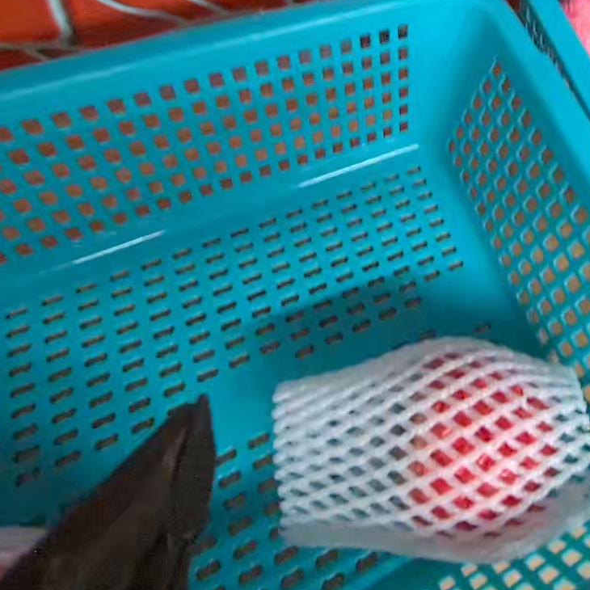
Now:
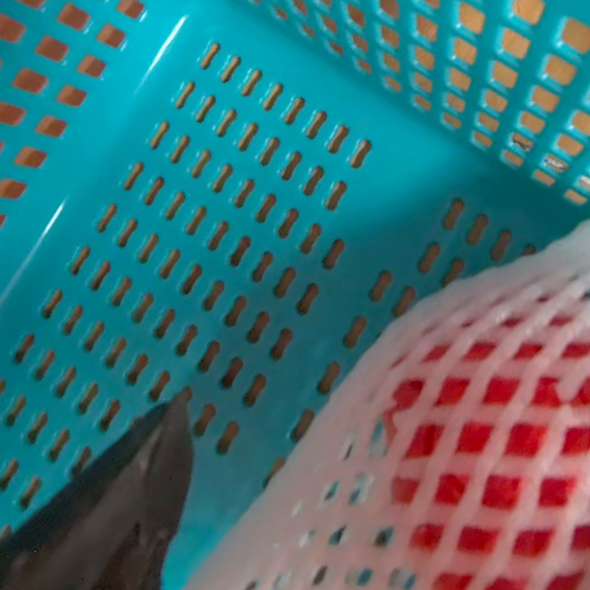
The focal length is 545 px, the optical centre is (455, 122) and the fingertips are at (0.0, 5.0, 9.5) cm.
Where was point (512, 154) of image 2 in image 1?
[534, 313]
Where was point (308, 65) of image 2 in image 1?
[456, 206]
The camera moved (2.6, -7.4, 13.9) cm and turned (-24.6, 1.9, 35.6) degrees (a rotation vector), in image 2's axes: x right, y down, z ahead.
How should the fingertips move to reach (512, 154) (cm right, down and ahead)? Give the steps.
In image 1: (534, 313)
Lens distortion: small, but non-square pixels can throw off triangulation
Depth ≈ 16.4 cm
Right of the camera = (x − centre x) × depth ÷ focal length = (512 − 455) × 16.4 ÷ 545 = 1.7 cm
Down from the camera = (y − centre y) × depth ÷ focal length = (154 − 122) × 16.4 ÷ 545 = 1.0 cm
From the fingertips = (right, down, depth) − fingertips = (1.7, 1.0, 16.4) − (0.0, 5.0, 9.5) = (1.7, -4.0, 6.9) cm
If I closed now, would that point be between the fingertips? no
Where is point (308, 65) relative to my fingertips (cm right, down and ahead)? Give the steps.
In image 1: (456, 206)
Lens distortion: small
Without the rotation = (456, 206) rotated by (24.6, -1.9, -35.6) degrees = (416, -28)
Disparity in x = 416 − 308 = 108 px
Pixels from centre = 416 − 455 = -39 px
Depth = (focal length × move right − pixels from centre × move ahead) ÷ disparity = (545 × 2.6 − (-39) × 13.9) ÷ 108 = (1417 − (-542.1)) ÷ 108 = 1959.1 ÷ 108 = 18.1 cm
Right of the camera = (x − centre x) × depth ÷ focal length = (308 − 455) × 18.1 ÷ 545 = -4.9 cm
Down from the camera = (y − centre y) × depth ÷ focal length = (65 − 122) × 18.1 ÷ 545 = -1.9 cm
From the fingertips = (right, down, depth) − fingertips = (-4.9, -1.9, 18.1) − (0.0, 5.0, 9.5) = (-4.9, -6.9, 8.6) cm
If I closed now, would that point be between the fingertips? no
